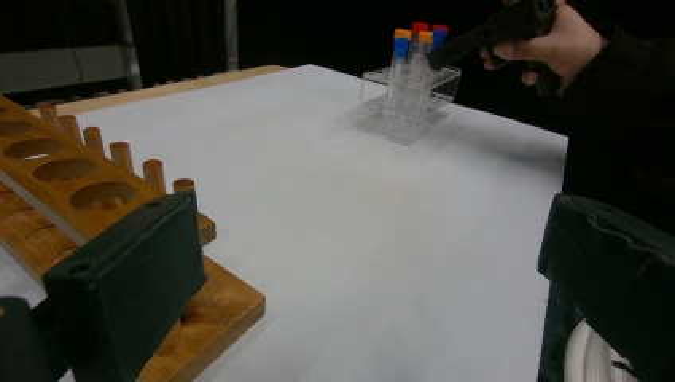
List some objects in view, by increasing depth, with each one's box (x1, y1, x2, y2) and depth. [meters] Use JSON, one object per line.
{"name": "wooden test tube rack", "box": [0, 96, 266, 382], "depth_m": 0.138}
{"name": "clear acrylic tube rack", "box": [357, 65, 460, 145], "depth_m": 0.437}

